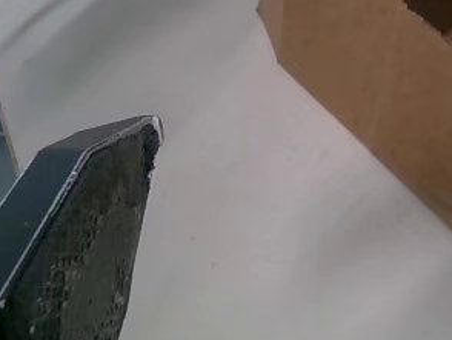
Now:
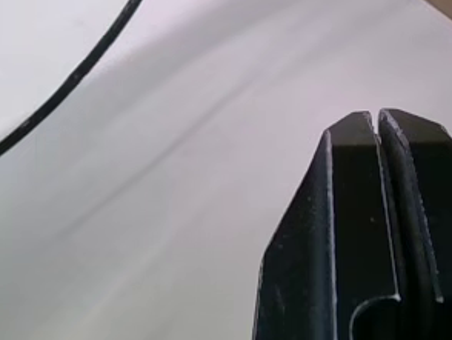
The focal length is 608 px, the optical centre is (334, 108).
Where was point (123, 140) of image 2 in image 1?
out of view
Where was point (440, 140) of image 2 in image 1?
on the gripper
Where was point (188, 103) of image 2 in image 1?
out of view
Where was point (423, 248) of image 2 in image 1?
on the gripper
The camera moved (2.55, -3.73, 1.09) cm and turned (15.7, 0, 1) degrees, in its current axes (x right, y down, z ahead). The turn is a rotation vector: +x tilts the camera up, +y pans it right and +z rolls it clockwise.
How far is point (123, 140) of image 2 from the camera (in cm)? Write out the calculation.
Same point in image 1: out of view, so can't triangulate
Depth by eye ~ 34.3 cm
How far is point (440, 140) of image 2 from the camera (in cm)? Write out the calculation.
Same point in image 1: it moves with the camera, so can't triangulate
Depth by eye ~ 8.0 cm
